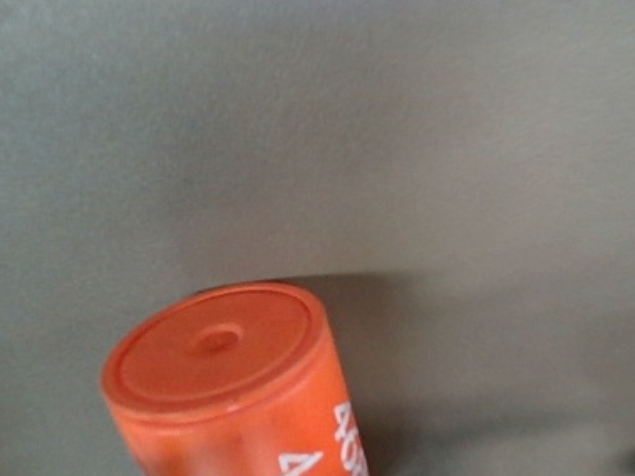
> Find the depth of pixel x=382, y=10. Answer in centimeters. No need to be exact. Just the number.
12
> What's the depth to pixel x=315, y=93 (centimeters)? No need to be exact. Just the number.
13
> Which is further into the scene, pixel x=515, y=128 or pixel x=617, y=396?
pixel x=617, y=396
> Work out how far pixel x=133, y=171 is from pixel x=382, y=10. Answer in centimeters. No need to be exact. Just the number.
6
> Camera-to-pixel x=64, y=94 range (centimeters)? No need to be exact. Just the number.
13
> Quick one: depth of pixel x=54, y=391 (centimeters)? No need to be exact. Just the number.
17
